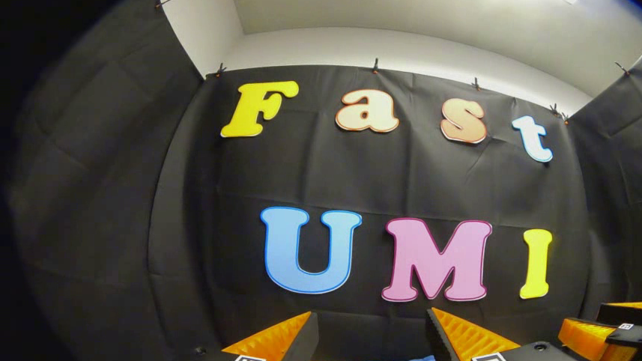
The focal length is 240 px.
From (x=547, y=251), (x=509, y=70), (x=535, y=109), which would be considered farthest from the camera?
(x=509, y=70)

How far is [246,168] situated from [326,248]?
422 mm

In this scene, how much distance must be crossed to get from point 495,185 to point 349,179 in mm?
513

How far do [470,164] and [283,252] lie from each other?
715mm

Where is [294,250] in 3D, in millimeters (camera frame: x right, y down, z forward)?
(-89, 248, 728)

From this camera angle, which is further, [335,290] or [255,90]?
[255,90]

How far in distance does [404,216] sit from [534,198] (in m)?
0.533

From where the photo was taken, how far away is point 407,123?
2.575 feet

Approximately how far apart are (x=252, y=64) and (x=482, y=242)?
1.720 metres

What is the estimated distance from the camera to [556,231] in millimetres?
564

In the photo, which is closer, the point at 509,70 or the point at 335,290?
the point at 335,290

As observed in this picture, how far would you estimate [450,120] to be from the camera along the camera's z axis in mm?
779

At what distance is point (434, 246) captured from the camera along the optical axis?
0.650 meters

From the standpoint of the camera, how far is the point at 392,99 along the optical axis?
0.843m

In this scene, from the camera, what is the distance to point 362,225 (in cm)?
71.2

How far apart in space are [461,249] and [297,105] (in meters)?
0.822

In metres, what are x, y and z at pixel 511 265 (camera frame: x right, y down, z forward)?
(0.645, 0.319, 0.579)

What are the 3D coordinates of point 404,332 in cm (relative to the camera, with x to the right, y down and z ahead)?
(25.0, 55.9, 59.7)

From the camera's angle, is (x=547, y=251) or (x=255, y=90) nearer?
(x=547, y=251)

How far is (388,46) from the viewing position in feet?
4.515

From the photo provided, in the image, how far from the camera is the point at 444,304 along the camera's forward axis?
1.959ft

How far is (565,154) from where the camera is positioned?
637 millimetres

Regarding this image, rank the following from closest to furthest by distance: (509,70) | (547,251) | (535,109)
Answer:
1. (547,251)
2. (535,109)
3. (509,70)
